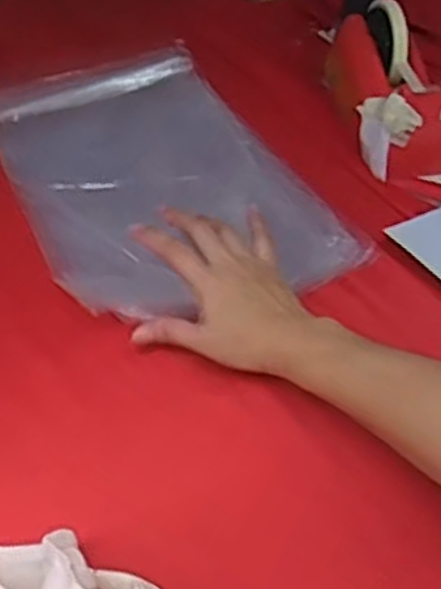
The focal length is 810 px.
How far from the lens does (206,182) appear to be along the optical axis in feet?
2.390

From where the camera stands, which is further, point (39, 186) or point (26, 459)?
point (39, 186)

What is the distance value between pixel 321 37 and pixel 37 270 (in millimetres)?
512

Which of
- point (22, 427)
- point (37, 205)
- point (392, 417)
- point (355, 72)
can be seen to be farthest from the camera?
point (355, 72)

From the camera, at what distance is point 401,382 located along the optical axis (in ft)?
1.725

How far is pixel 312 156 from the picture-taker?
0.796 m

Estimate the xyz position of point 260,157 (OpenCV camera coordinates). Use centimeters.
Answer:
(3.9, -13.5, 79.0)

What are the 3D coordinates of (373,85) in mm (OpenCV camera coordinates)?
(156, -212, 810)

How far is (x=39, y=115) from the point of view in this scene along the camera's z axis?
2.708 feet

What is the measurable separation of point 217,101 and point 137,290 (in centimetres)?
29.2

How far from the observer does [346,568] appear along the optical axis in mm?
522

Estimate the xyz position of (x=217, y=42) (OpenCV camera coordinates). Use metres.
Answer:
(-0.003, -0.300, 0.937)

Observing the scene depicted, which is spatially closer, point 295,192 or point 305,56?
point 295,192

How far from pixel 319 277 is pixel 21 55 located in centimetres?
52.7

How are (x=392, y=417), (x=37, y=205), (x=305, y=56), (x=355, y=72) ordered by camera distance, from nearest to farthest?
(x=392, y=417) → (x=37, y=205) → (x=355, y=72) → (x=305, y=56)

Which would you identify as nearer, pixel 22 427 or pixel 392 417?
pixel 392 417

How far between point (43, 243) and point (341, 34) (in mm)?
396

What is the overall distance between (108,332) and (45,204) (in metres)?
0.159

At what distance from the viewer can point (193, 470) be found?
54.8cm

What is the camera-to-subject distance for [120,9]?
0.982 m

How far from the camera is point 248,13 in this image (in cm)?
101.6

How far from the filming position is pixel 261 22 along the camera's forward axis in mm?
998

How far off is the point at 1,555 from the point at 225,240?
27.3 cm
